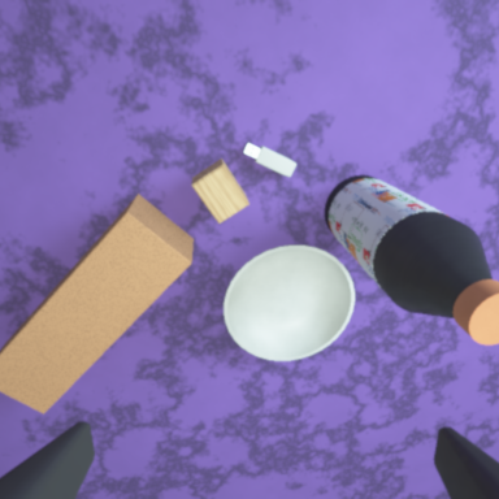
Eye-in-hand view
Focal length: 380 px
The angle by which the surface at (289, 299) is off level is 0°.
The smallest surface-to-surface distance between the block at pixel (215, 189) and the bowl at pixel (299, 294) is 1.7 in.
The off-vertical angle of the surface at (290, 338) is 48°.
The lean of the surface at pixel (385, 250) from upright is 0°.
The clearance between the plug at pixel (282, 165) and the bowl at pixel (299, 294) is 2.3 in.
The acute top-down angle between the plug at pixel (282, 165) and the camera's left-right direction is 26°.
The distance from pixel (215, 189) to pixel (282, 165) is 2.5 in.
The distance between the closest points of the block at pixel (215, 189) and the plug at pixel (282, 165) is 0.7 in.
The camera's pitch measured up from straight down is 24°.
